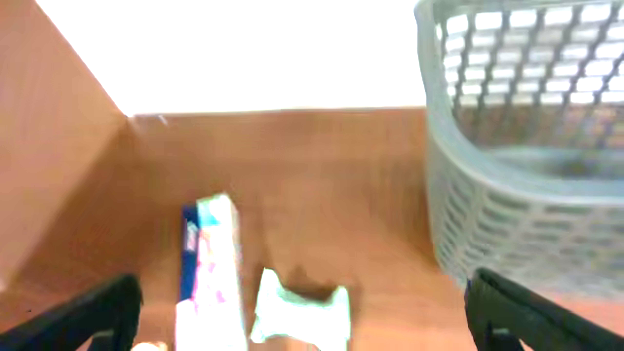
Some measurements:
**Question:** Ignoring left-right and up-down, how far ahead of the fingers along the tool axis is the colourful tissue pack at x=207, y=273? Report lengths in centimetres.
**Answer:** Approximately 24.5 cm.

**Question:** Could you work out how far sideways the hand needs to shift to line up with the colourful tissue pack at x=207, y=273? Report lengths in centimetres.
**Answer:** 13.9 cm left.

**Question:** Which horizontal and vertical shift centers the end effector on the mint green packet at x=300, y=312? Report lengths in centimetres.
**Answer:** 1.4 cm left, 23.5 cm down.

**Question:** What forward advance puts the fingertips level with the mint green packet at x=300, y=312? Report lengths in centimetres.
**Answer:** Approximately 19.3 cm.

